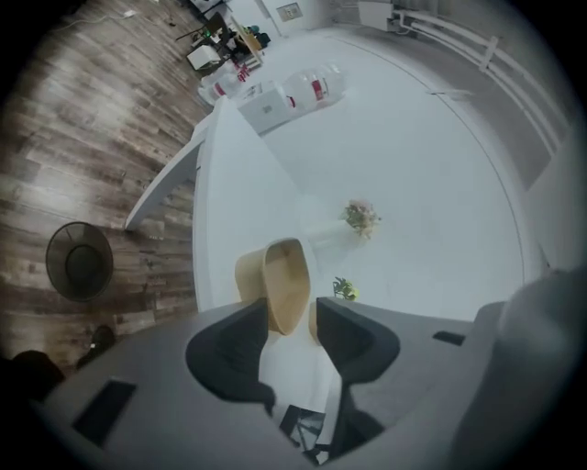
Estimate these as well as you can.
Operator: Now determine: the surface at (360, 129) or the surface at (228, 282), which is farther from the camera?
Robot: surface at (360, 129)
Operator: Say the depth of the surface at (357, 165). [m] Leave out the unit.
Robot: 0.695
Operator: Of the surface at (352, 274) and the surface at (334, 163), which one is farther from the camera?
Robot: surface at (334, 163)
